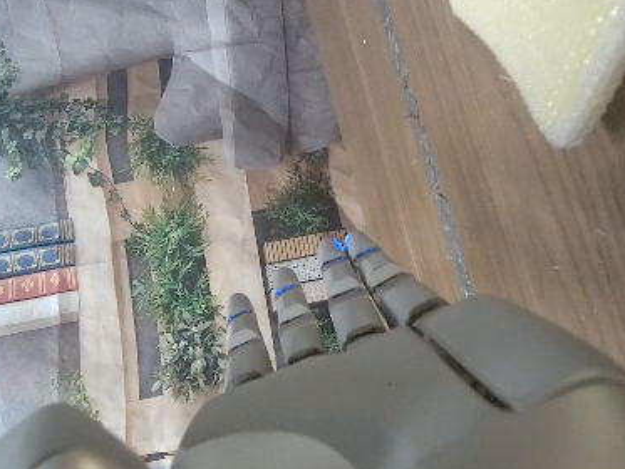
Does the point at x=124, y=32 sit beyond the 90 centimeters mark from the camera? Return a boolean. false
Please report the distance between the lens and the point at x=24, y=121. [cm] A rough figure will do. 56 centimeters
Tell me the distance from the camera to the point at x=193, y=25. [cm] A rough figure will do. 59 centimeters
Using depth, how far is the point at x=193, y=25 from the point at x=124, y=32? [cm] A rough figure will do. 11 centimeters
Let me know the depth of the point at x=493, y=19. [cm] A rough figure will do. 18 centimeters
Where along the depth axis is the point at x=610, y=293, counting from the camera? [cm] A rough figure will do. 17 centimeters
